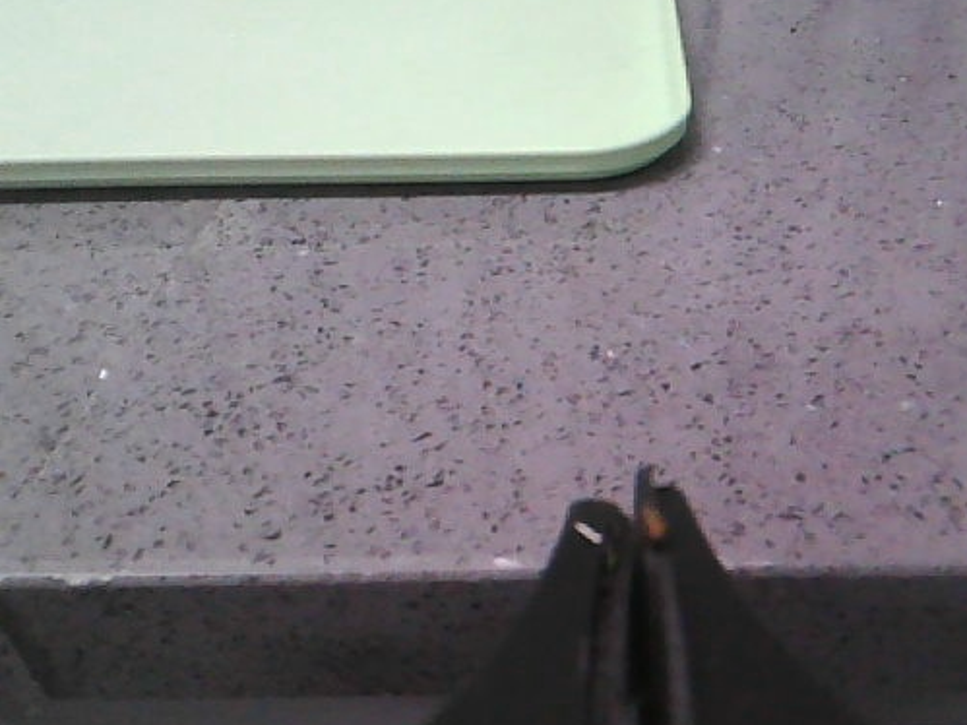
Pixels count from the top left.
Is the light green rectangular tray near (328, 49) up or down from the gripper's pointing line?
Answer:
Up.
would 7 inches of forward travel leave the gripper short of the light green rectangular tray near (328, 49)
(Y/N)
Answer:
Y.
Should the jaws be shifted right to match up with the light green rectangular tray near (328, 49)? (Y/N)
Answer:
N.
